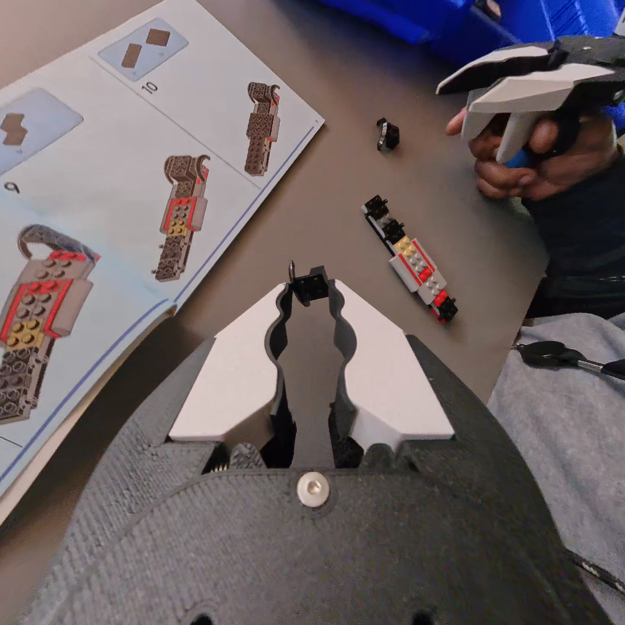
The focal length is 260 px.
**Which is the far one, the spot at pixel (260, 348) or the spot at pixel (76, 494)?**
spot at pixel (76, 494)

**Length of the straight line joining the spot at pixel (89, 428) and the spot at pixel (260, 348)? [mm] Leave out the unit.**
97

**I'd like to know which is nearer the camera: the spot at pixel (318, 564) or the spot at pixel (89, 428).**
spot at pixel (318, 564)

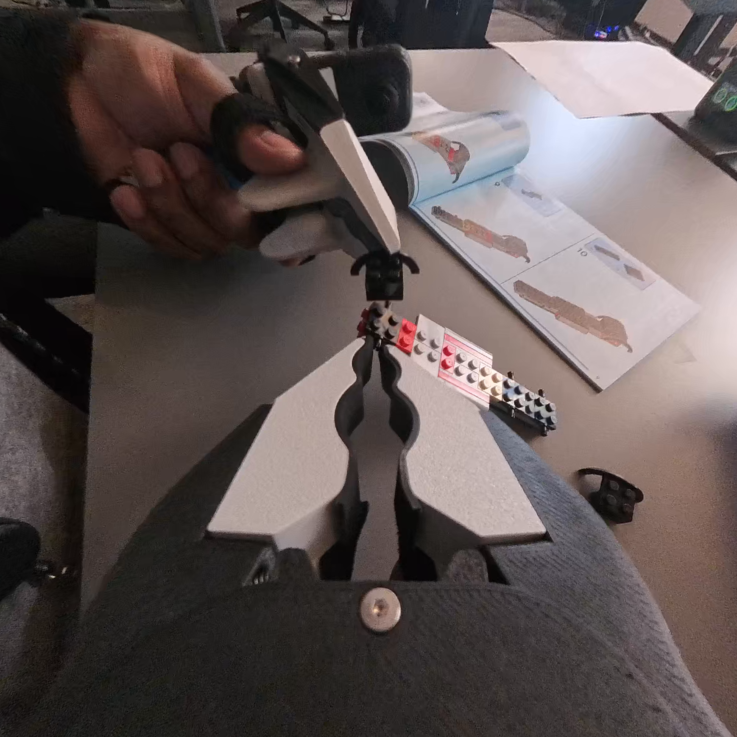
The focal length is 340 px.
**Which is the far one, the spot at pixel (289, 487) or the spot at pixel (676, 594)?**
spot at pixel (676, 594)

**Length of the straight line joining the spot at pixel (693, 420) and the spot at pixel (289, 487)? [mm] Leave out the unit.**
247

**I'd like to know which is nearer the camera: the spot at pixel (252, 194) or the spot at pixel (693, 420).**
spot at pixel (252, 194)

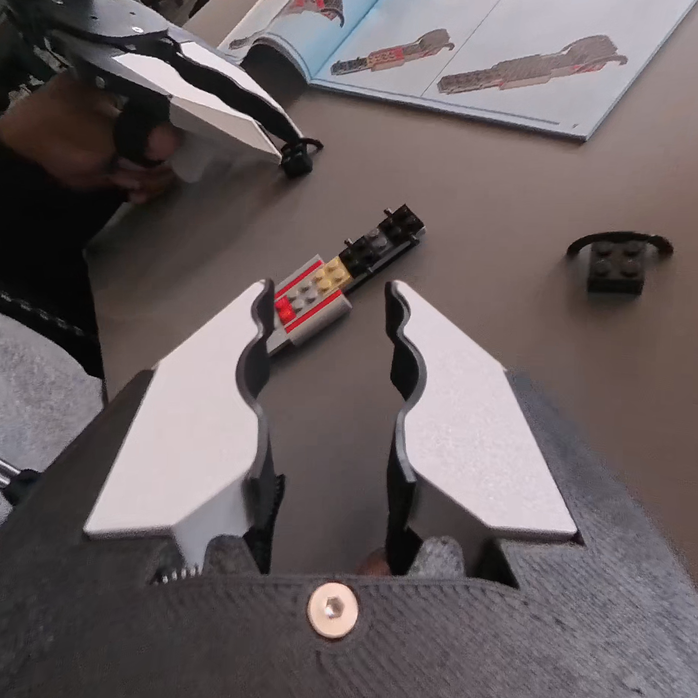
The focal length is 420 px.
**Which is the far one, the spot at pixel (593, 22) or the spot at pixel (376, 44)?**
spot at pixel (376, 44)

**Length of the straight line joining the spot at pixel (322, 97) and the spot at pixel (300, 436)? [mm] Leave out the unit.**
230

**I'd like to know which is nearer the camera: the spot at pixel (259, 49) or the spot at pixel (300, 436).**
spot at pixel (300, 436)

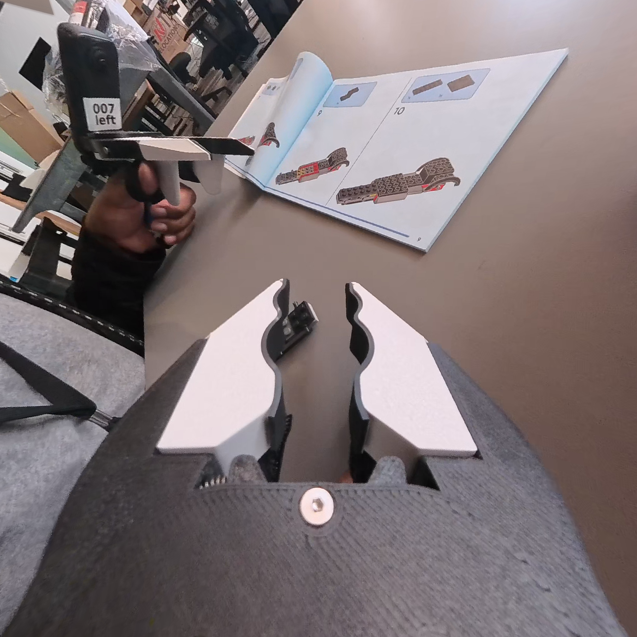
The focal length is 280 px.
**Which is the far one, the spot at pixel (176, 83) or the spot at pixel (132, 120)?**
spot at pixel (132, 120)

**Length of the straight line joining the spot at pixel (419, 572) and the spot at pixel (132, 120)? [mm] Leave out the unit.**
2593

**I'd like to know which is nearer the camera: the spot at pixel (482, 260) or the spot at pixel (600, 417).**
spot at pixel (600, 417)

